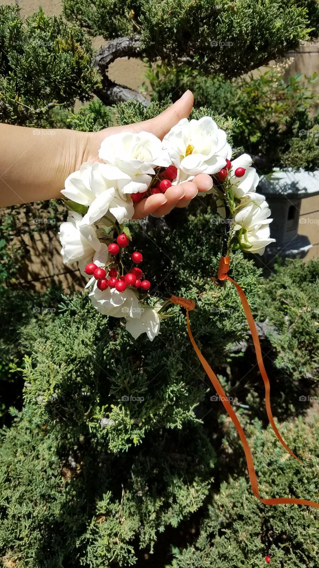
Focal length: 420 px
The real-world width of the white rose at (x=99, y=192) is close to 6 cm.
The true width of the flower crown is 17 cm.
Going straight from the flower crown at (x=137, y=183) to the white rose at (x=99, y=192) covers 3 cm.
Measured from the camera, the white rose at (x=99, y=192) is 35 cm away.
